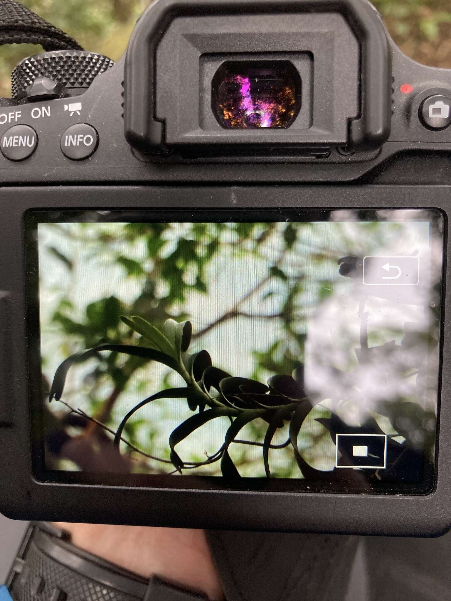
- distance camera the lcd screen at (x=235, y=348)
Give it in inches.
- 5 inches
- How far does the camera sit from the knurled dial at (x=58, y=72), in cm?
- 13 centimeters
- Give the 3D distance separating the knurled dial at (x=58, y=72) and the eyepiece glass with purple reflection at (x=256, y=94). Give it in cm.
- 3 centimeters
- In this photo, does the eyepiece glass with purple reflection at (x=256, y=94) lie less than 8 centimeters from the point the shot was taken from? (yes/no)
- No
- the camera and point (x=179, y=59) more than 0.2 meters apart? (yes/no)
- No
